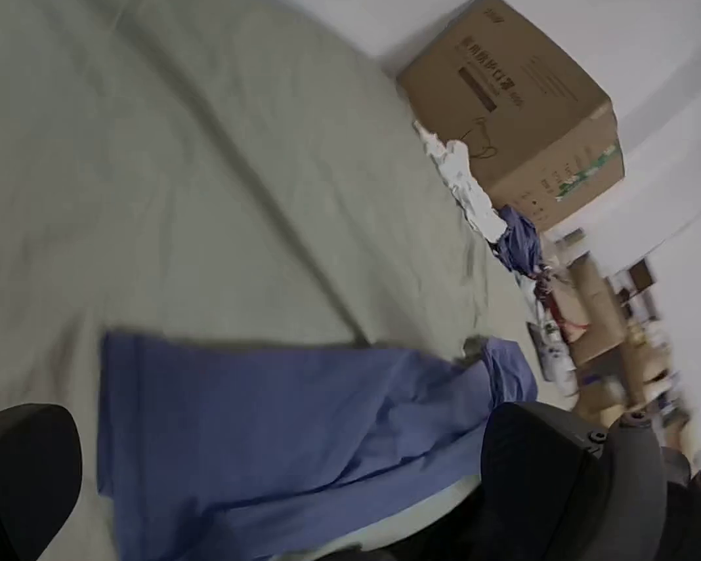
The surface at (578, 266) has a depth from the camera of 70.4 inches.
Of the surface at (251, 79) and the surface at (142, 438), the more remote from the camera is the surface at (251, 79).
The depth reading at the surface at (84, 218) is 7.9 inches.
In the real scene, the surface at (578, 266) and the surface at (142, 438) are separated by 82.6 inches, point to point.
